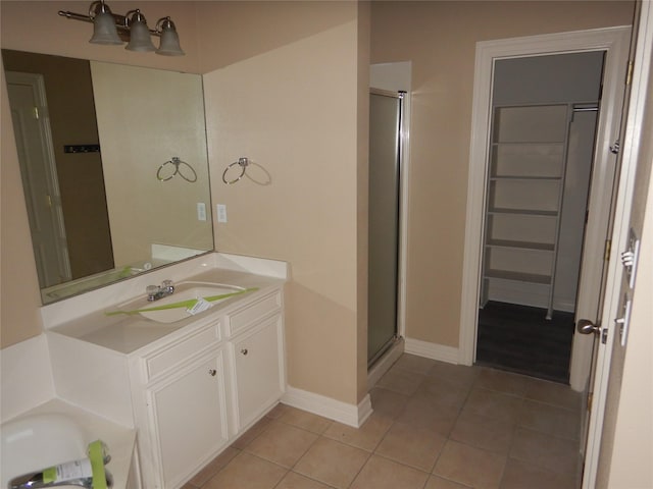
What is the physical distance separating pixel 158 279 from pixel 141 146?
2.31 ft

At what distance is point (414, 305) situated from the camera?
3430mm

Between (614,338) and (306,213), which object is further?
(306,213)

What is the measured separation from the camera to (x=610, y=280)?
1.46 metres

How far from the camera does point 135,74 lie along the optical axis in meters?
2.32

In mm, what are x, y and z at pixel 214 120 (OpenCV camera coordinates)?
(-645, -716, 2684)

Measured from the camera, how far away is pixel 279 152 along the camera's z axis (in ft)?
8.25

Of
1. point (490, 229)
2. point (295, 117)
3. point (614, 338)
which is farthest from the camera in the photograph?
point (490, 229)

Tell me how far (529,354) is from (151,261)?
2720mm

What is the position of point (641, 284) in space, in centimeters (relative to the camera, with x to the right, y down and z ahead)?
(67, 9, 99)

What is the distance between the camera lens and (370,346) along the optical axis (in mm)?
3104

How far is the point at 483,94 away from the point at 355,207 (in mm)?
1223

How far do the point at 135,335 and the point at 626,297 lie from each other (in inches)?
68.8

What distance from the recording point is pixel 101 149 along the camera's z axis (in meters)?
2.20

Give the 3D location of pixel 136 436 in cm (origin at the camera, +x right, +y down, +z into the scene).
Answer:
(-74, 75, 182)

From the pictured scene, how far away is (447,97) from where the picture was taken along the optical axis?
3006 mm

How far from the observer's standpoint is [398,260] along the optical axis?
11.1 ft

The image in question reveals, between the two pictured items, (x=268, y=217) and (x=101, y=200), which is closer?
(x=101, y=200)

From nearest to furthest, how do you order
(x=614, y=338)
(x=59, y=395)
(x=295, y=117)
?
(x=614, y=338), (x=59, y=395), (x=295, y=117)

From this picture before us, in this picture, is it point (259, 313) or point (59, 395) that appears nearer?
point (59, 395)

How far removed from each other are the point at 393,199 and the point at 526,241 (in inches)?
73.3

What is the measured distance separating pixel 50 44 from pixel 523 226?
3914mm

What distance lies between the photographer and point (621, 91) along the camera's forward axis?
2521 millimetres
